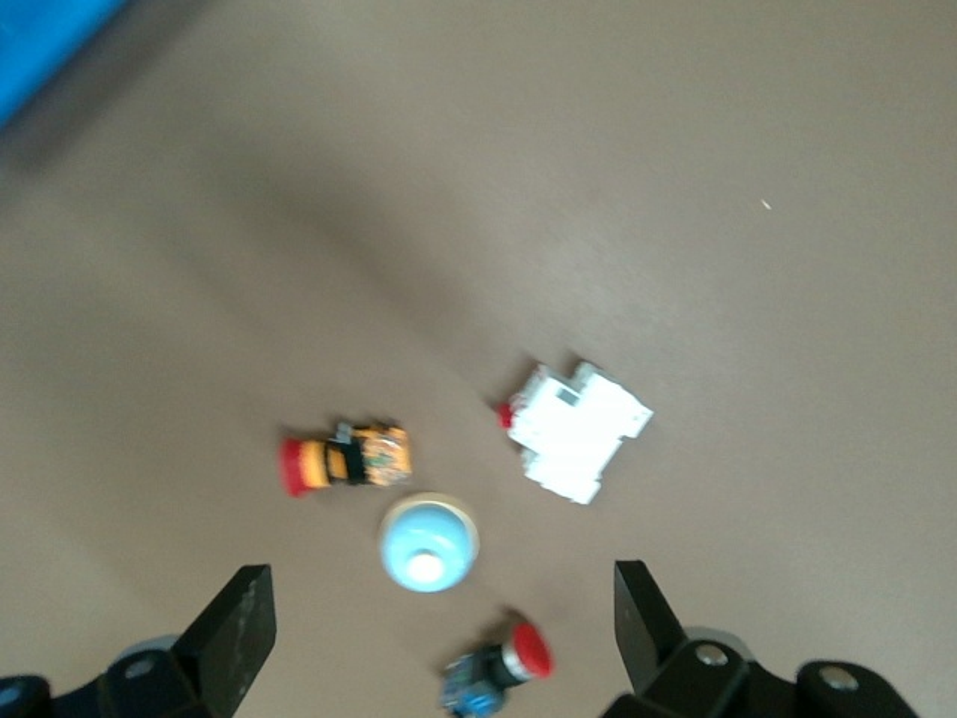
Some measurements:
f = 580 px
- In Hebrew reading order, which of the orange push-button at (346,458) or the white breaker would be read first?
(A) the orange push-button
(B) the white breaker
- B
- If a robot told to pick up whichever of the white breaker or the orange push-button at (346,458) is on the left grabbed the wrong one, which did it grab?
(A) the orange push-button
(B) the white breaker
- B
